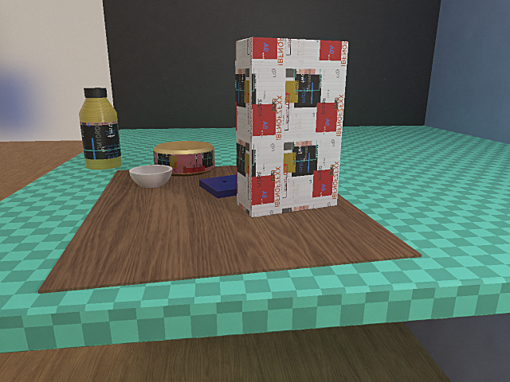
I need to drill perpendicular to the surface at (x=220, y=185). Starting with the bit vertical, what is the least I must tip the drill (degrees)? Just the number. 0
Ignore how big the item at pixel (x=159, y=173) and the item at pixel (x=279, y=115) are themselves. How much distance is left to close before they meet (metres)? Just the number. 0.107
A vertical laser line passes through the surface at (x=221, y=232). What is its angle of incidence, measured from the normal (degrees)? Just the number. 0
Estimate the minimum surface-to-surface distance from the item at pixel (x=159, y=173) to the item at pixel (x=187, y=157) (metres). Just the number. 0.014
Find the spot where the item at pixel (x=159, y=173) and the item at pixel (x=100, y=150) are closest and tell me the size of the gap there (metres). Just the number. 0.098
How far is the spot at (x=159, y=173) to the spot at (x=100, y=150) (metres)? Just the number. 0.150
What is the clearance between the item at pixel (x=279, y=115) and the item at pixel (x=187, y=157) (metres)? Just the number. 0.132
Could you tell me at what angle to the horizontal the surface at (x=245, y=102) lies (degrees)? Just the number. 90
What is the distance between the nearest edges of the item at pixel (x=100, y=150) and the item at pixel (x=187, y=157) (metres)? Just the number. 0.064
